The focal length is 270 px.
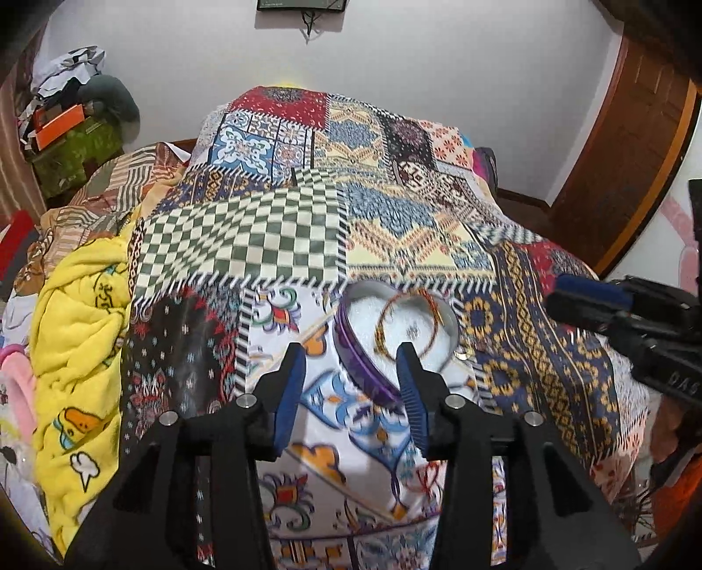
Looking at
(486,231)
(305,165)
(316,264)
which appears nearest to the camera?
(316,264)

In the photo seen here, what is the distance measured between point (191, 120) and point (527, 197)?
2349 millimetres

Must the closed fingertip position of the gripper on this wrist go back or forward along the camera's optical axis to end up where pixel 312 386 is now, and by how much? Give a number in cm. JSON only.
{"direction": "forward", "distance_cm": 5.0}

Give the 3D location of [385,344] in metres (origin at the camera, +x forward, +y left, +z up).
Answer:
(0.192, -0.024, -0.045)

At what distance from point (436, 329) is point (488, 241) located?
0.614ft

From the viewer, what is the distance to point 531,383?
203 millimetres

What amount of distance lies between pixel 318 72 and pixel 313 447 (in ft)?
4.64

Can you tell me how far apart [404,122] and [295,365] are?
0.74 meters

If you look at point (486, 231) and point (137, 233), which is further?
point (486, 231)

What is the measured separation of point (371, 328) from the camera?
0.20 metres

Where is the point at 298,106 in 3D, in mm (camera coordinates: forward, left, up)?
(544, 131, 427)

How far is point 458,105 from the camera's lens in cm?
118.1

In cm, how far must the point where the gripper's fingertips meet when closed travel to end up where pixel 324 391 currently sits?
6.8

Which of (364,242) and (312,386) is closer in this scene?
(312,386)

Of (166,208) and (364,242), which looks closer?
(364,242)

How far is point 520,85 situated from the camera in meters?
1.04

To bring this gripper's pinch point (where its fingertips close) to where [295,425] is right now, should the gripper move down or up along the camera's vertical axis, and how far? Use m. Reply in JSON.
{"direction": "down", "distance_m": 0.060}

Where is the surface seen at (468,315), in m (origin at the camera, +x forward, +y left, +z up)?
(0.253, -0.117, -0.033)

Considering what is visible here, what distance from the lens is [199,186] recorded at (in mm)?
374

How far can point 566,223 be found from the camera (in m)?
1.53

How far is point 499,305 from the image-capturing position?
26.4cm

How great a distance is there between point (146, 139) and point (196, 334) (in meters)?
1.59

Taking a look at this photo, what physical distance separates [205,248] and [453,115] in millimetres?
1538

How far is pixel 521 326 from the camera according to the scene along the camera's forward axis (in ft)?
0.86

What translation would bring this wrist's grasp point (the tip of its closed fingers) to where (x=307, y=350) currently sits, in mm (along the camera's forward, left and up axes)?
(67, 33, -17)

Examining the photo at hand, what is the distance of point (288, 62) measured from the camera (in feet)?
3.07

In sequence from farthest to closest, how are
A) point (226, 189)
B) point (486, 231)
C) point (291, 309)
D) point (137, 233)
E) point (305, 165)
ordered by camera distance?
point (305, 165)
point (226, 189)
point (486, 231)
point (137, 233)
point (291, 309)
